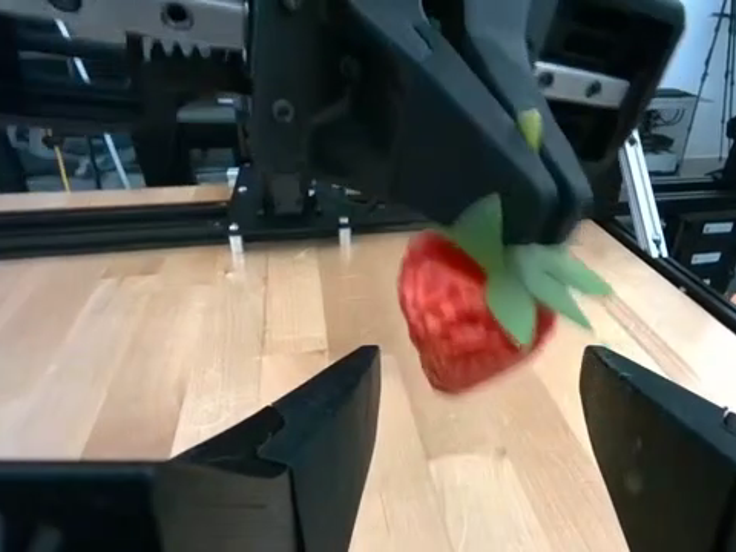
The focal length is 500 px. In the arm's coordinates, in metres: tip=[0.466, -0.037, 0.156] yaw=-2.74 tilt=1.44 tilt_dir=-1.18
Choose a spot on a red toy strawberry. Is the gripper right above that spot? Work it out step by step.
Red toy strawberry: at (462, 319)
Going straight down, the gripper lands at: (484, 367)
Gap right in the image: about -0.007 m
Gap up in the image: about -0.016 m, after correcting for the viewing angle (in raw pixels, the point is above the landing spot)
Image right, in the arm's axes = (cos(yaw), sin(yaw)) = (cos(-2.74), sin(-2.74)) = (-0.920, -0.391)
Image up, in the arm's axes = (-sin(yaw), cos(yaw)) = (0.391, -0.920)
Move = gap right * image right + gap up * image up = -0.007 * (-0.920, -0.391) + (-0.016) * (0.391, -0.920) = (0.000, 0.017) m
New position = tip + move = (0.466, -0.037) + (0.000, 0.017) = (0.466, -0.020) m
Distance to move = sqrt(0.000^2 + 0.017^2) = 0.017 m
Lined up (within 0.02 m)? 0.017 < 0.02, so yes
